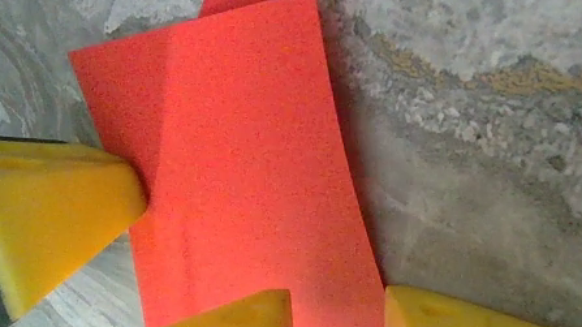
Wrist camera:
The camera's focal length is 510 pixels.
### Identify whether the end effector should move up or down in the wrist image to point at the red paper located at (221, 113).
Move the hand up.

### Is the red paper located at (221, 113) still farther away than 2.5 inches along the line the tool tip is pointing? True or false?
false

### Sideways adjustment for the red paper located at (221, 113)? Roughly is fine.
It comes to 1 inch to the left.

